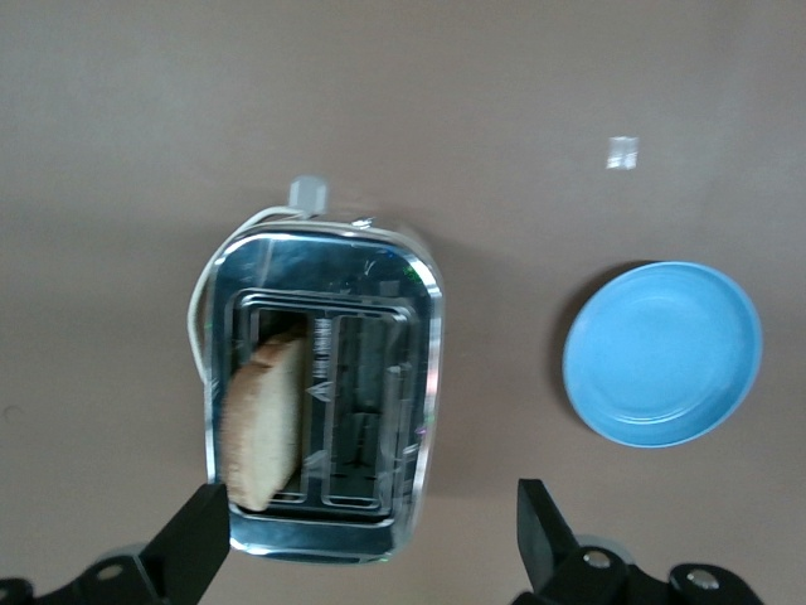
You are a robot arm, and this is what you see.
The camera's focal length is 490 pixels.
If y coordinates were measured upward from the bottom edge of the photo, which of the toaster located at (357,280) or the bread slice located at (261,415) would have the larger y?

the toaster

Suppose the wrist-camera picture is spun 180 degrees. Of the bread slice located at (261,415) or the toaster located at (357,280), which ends up closer to the image's top?

the bread slice

Which side should I shove the plate located at (661,358) from, right or left, so it slides out of the frame across the more distant side edge?

right

